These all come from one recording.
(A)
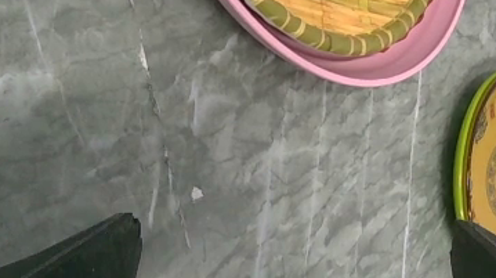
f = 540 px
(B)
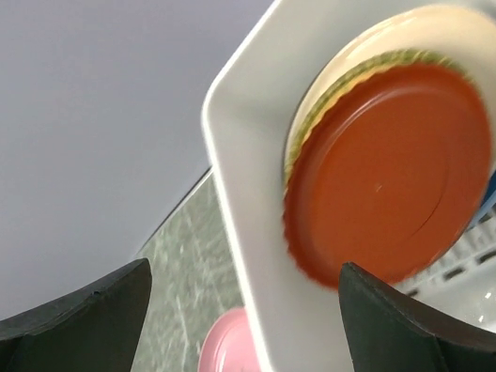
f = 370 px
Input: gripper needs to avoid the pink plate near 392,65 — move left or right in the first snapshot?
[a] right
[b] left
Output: b
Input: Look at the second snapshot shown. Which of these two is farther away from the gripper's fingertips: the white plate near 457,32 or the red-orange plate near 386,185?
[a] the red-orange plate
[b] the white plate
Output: b
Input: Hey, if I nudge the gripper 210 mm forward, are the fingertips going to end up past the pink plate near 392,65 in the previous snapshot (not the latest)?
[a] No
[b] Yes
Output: b
